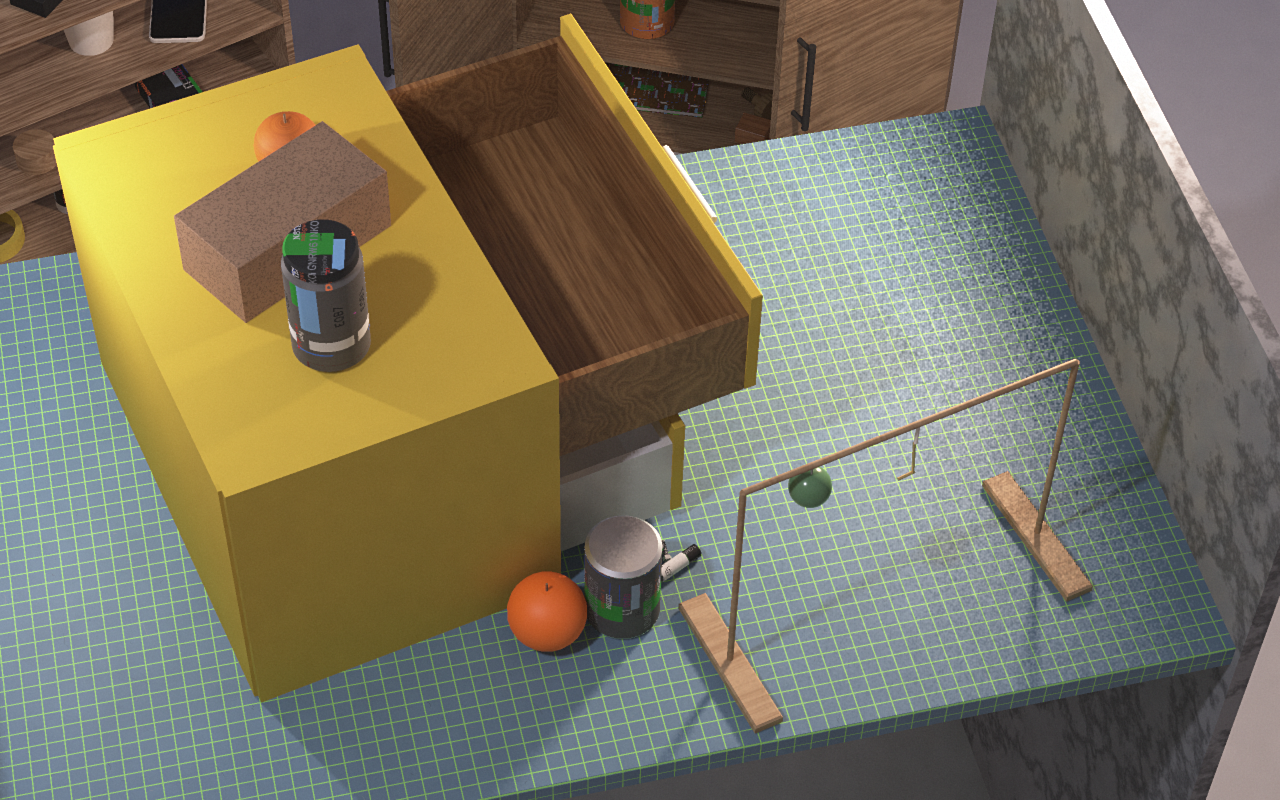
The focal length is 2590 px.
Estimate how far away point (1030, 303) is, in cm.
281.0
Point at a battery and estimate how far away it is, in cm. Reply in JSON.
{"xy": [680, 561], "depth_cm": 256.8}
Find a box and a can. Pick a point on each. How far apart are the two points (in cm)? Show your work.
Box: pixel (271, 206), depth ≈ 233.7 cm
Can: pixel (623, 576), depth ≈ 244.1 cm
Offset across the image ≈ 46.5 cm
Depth offset = 244.1 - 233.7 = 10.4 cm
Total distance = sqrt(offset across the image^2 + depth offset^2) = sqrt(46.5^2 + 10.4^2) = 47.6 cm
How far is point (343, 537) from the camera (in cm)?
233.9
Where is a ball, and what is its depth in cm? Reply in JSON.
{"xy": [810, 488], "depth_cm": 231.9}
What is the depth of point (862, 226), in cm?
287.9
